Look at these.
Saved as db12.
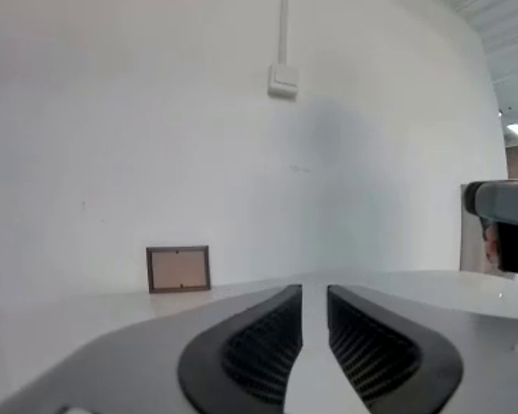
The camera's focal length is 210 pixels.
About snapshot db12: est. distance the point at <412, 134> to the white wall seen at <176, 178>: 93 cm.
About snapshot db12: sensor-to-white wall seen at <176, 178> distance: 59 cm.
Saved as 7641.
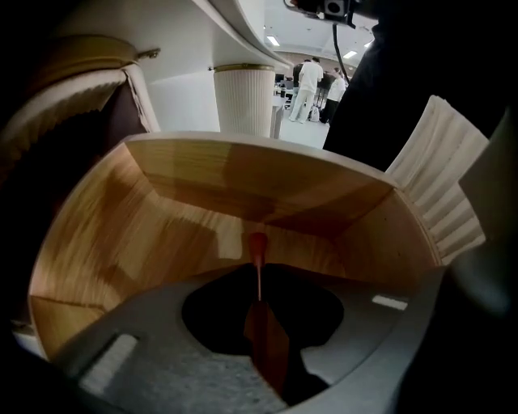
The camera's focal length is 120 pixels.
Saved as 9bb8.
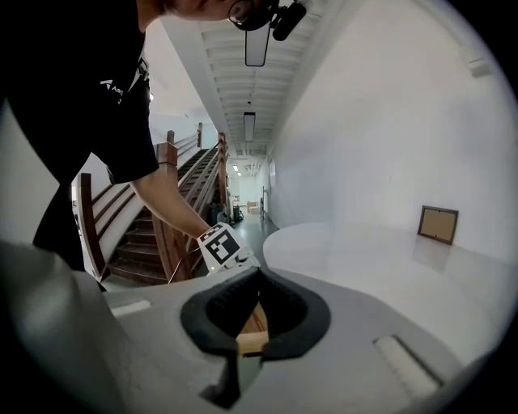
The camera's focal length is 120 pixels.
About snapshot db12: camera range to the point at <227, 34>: 60 cm.
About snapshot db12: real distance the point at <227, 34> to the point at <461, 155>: 130 cm.
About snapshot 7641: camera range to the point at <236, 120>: 52 cm.
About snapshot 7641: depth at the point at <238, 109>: 47 cm.
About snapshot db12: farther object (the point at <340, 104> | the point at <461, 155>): The point at <461, 155>.
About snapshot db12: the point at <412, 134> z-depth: 74 cm.
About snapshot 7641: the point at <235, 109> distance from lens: 48 cm.
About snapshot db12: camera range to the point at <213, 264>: 60 cm.
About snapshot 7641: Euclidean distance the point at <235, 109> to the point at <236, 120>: 5 cm.
